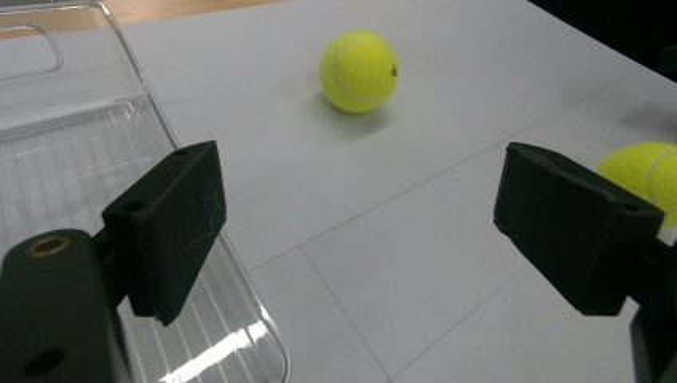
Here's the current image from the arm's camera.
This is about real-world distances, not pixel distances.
How far is it from the spot at pixel column 463, row 23 over to the spot at pixel column 433, row 335?
42.7 cm.
Checking: how far is the spot at pixel column 463, row 23 from my camera right now?
46.7 cm.
Could you estimate how far the spot at pixel column 61, row 173 is from the camera?
22.4 cm.
What's the camera depth reading for the spot at pixel column 585, row 192?
7.3 cm.
When you look at this photo, can you tell me which of the two, the spot at pixel column 642, row 276 or the spot at pixel column 308, row 297, is positioned farther away from the camera that took it?
The spot at pixel column 308, row 297.
